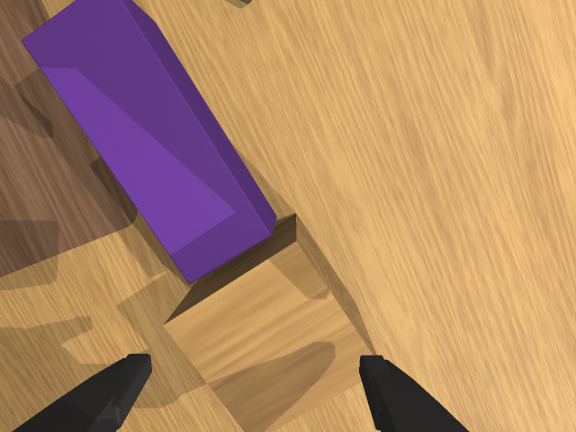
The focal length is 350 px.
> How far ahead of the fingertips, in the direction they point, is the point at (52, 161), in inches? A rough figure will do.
About 3 in
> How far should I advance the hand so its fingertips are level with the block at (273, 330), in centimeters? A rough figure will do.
About 2 cm
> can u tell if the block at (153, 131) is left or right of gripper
Left
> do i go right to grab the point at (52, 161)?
No
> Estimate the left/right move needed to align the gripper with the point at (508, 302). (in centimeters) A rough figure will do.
13 cm right
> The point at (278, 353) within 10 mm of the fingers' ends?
No
